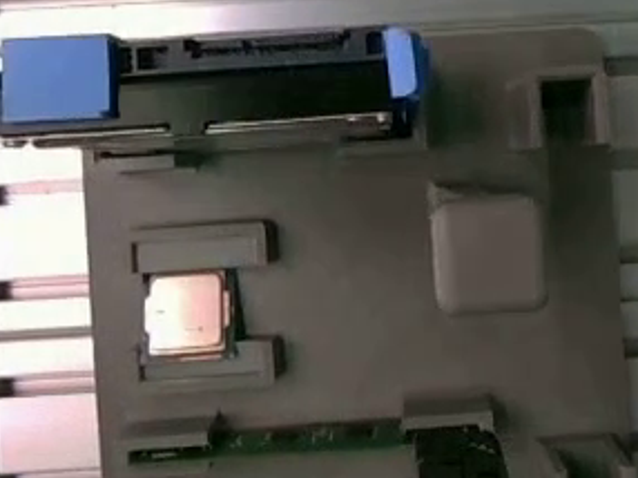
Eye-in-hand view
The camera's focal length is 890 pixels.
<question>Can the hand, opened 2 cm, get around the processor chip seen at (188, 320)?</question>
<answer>Nope.</answer>
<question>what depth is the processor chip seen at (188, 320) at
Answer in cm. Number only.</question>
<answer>35.1</answer>
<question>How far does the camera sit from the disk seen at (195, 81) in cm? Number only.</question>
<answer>21.7</answer>
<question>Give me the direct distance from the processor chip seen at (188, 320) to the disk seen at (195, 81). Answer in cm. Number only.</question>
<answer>16.4</answer>
